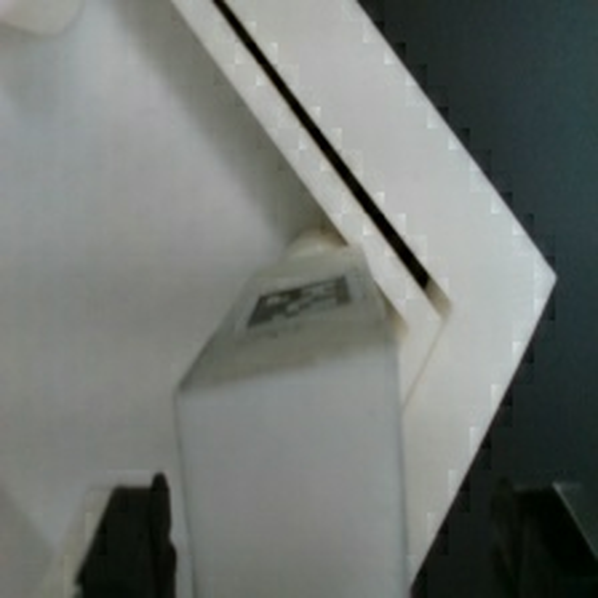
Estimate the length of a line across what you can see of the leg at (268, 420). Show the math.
True span ≈ 3.0 cm
Edge pixels: (180, 425), (399, 415)
Apparent span = √((399 − 180)² + (425 − 415)²) = 219 px
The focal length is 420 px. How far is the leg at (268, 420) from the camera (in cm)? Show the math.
Distance = focal length × true span ÷ apparent span = 420 × 3.0 ÷ 219 = 5.8 cm
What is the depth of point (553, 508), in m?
0.08
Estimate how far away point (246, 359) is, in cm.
6.3
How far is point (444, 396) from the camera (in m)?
0.12
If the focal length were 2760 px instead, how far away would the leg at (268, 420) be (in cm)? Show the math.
Distance = focal length × true span ÷ apparent span = 2760 × 3.0 ÷ 219 = 37.8 cm
